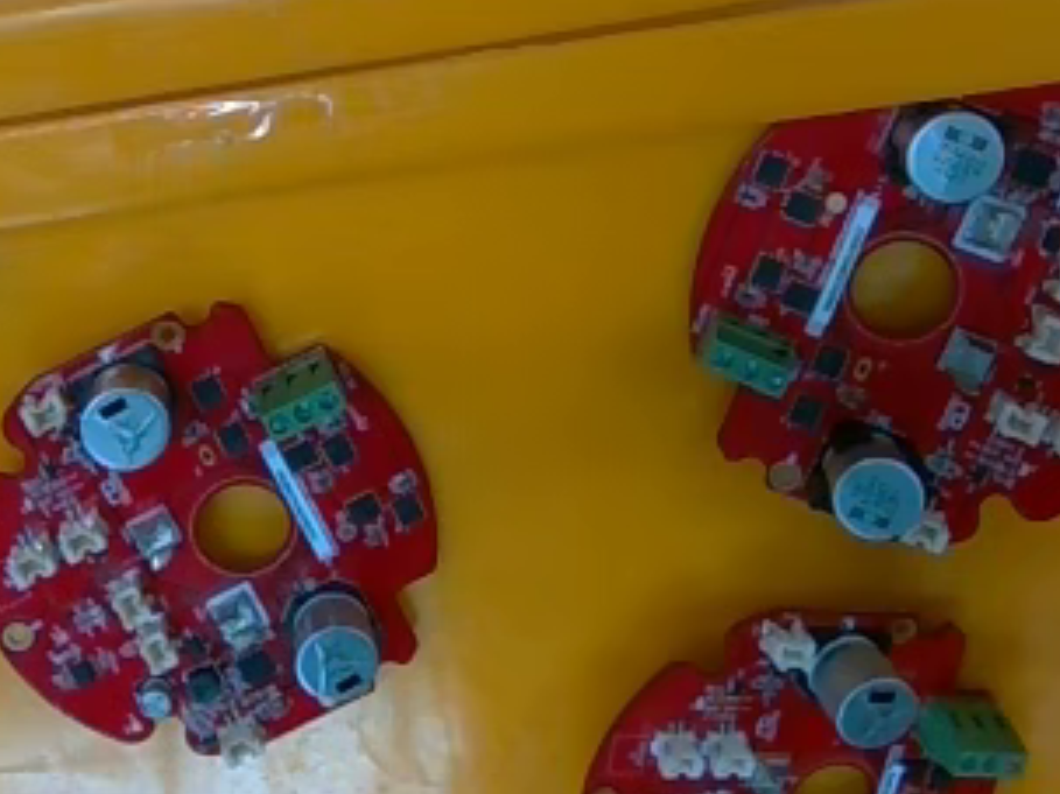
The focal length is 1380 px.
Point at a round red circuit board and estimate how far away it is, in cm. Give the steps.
Pixel: (694, 753)
Edges: (589, 774), (924, 755)
Size in pixels = √((924 − 589)² + (774 − 755)²) = 336 px
Real size ≈ 7.2 cm
Depth = focal length × real size / size in pixels = 1380 × 7.2 / 336 = 29.6 cm
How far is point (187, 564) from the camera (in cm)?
27.2
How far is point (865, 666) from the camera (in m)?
0.26
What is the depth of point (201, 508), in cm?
27.4
